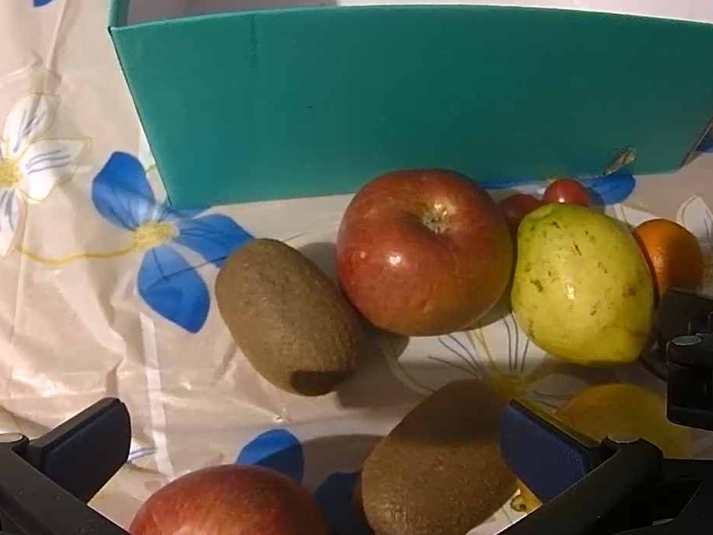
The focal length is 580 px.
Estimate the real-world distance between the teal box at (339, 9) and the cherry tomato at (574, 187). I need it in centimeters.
Around 14.1 cm, point to point.
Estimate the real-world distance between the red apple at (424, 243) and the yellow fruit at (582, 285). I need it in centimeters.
Around 6.0 cm, point to point.
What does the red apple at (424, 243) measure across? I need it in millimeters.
I'd put it at 66 mm.
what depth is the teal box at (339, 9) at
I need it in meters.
0.180 m or so.
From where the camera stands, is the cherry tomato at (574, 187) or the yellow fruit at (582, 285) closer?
The yellow fruit, I think.
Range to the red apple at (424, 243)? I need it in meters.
It's 0.198 m away.
